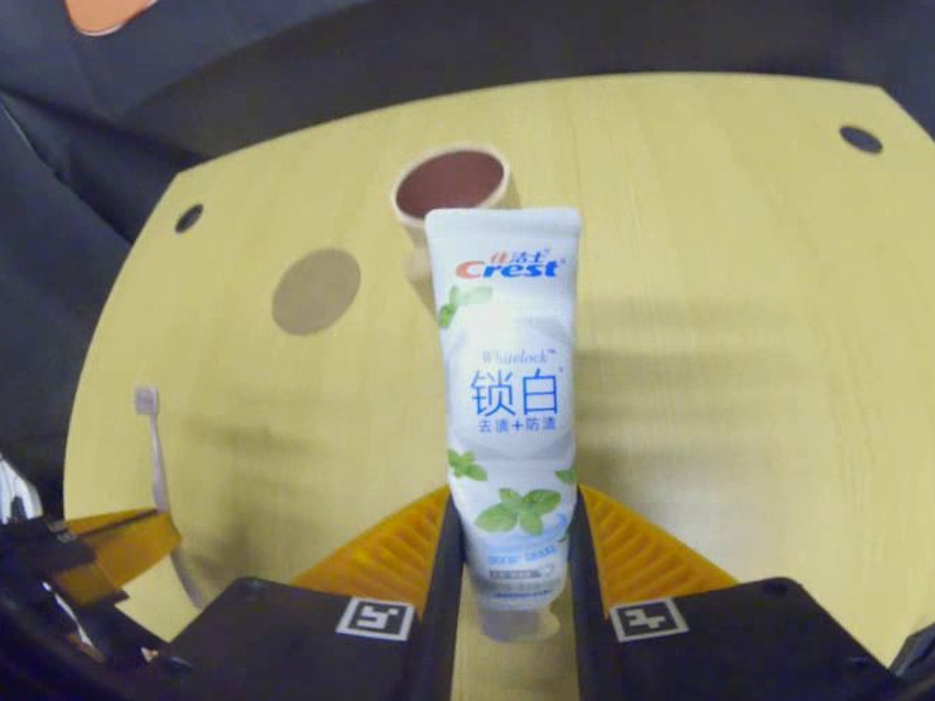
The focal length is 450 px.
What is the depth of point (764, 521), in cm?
18.0
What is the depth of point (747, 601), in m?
0.064
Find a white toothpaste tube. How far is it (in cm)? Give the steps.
Location: (501, 249)
Opposite edges: (448, 424), (573, 424)
Size in the image = 573 − 448 = 125 px
Real size ≈ 3.3 cm
Depth = focal length × real size ÷ size in the image = 450 × 3.3 ÷ 125 = 11.9 cm
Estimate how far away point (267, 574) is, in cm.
21.2
